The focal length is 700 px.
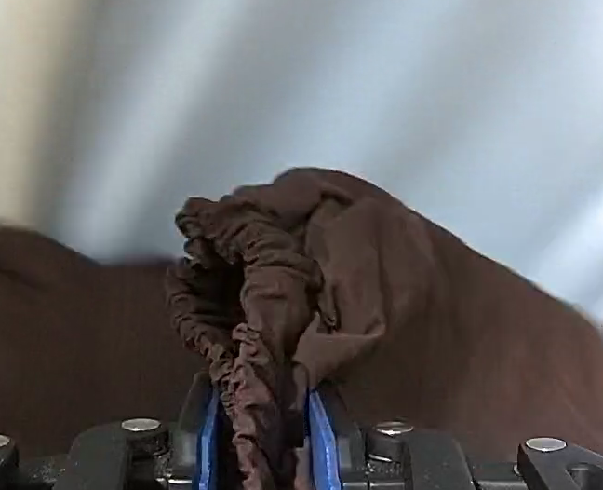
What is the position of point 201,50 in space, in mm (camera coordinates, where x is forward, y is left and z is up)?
(354, 52, 103)

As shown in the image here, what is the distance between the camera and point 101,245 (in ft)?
1.362

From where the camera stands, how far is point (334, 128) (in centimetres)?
41.5

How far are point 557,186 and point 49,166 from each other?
1.176 ft

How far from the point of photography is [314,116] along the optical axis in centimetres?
40.5

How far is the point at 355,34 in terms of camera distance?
0.373 metres

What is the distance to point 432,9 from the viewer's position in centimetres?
37.3

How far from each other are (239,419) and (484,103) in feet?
1.167

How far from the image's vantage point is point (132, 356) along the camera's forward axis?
0.268 metres

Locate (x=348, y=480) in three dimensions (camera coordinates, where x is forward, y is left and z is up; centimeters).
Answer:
(9.9, -0.7, -3.5)

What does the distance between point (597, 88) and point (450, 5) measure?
14.1cm

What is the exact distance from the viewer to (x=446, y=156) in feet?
1.490

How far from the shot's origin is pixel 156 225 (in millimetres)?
421

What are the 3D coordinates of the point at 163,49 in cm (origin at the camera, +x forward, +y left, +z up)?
(34.9, 7.2, 10.2)

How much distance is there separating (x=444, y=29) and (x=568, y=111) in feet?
0.412

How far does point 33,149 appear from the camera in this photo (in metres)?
0.358

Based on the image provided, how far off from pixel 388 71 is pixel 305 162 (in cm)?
7.7

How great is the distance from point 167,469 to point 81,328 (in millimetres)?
181
